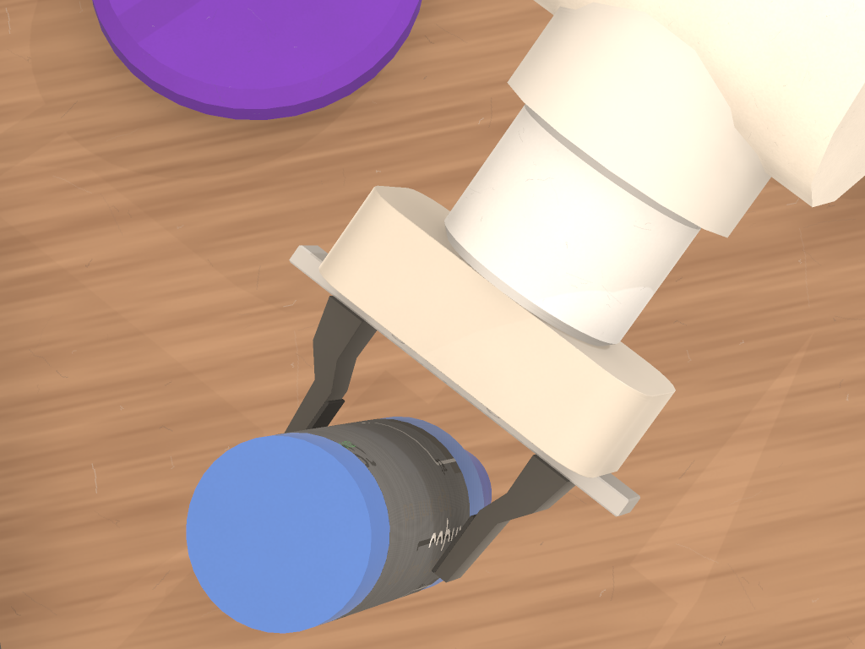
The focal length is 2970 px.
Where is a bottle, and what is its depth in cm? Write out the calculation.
Position in the image: (329, 520)
Endpoints: (310, 429), (368, 608)
Span in the image = √((368 - 310)² + (608 - 429)²) = 188 px
Real span ≈ 5.1 cm
Distance = focal length × real span / span in the image = 2970 × 5.1 / 188 = 80.6 cm
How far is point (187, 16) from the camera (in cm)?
101.3
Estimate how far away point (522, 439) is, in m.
0.823
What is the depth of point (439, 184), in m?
1.008
